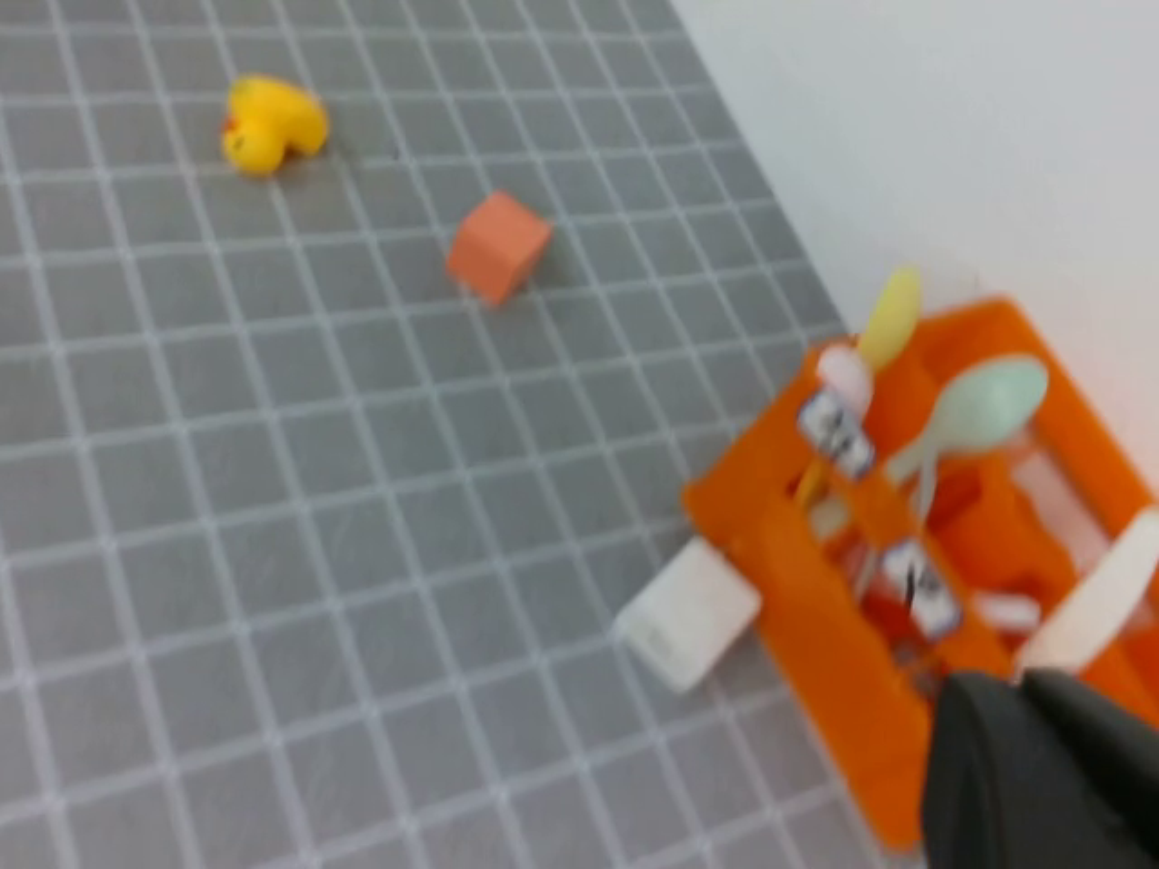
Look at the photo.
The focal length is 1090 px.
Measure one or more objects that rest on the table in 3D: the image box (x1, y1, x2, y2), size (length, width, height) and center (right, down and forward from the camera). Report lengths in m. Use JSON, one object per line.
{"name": "white box", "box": [614, 538, 761, 693], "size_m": [0.055, 0.046, 0.026], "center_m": [0.050, 0.086, 0.515]}
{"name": "yellow rubber duck", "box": [221, 76, 330, 176], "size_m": [0.053, 0.037, 0.031], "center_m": [-0.155, -0.155, 0.570]}
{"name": "orange cube", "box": [447, 192, 552, 304], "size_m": [0.041, 0.040, 0.032], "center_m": [-0.043, -0.096, 0.581]}

